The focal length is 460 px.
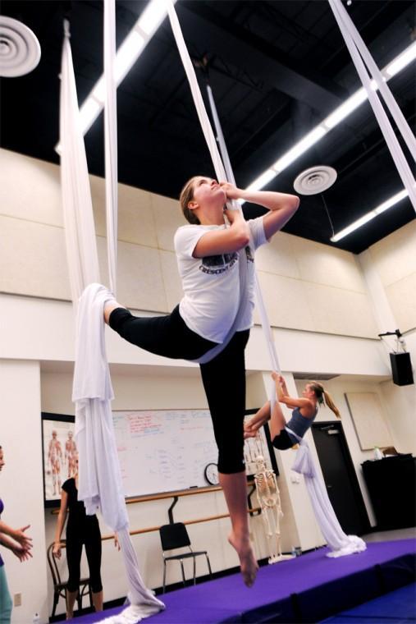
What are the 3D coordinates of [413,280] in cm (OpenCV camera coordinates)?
(391, -60, 867)

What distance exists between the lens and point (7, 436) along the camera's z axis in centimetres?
430

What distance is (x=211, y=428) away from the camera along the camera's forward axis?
6.31m

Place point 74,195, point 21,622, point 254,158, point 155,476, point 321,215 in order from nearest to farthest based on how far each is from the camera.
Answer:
point 74,195, point 21,622, point 155,476, point 254,158, point 321,215

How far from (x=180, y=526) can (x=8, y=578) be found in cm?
196

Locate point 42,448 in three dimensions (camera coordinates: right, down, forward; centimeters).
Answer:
(-161, 133, 444)

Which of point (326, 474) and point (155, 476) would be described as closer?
point (155, 476)

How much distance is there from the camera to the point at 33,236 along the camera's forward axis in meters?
5.31

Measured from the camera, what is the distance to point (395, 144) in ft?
8.71

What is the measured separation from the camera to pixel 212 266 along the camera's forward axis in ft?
5.26

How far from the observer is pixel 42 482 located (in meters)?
4.30

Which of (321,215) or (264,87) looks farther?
(321,215)

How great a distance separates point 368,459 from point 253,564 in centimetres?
754

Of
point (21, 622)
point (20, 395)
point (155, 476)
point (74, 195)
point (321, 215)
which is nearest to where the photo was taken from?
point (74, 195)

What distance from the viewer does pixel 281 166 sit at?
20.8 feet

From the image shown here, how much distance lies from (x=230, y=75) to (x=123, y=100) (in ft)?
4.64

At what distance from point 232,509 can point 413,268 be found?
824 cm

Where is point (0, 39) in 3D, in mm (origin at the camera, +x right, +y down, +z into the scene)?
(-1749, -2291, 3848)

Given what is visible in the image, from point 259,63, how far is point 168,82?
4.31ft

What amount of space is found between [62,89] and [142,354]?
10.0ft

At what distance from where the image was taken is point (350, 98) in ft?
17.7

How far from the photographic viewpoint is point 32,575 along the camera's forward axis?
3.96 m

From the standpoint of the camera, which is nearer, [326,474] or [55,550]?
[55,550]
